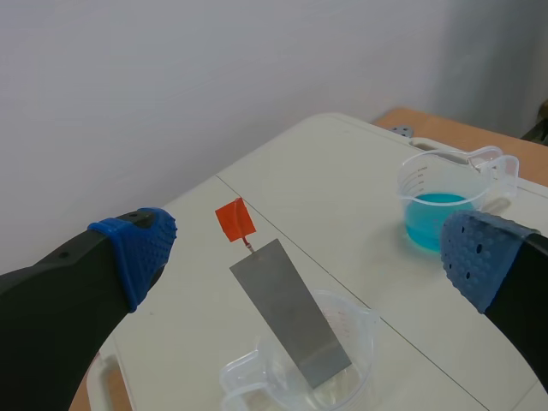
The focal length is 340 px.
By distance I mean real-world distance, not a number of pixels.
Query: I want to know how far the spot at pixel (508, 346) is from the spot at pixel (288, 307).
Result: about 20.2 centimetres
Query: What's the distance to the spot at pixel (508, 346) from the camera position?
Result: about 29.7 centimetres
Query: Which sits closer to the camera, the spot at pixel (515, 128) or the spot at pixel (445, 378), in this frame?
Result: the spot at pixel (445, 378)
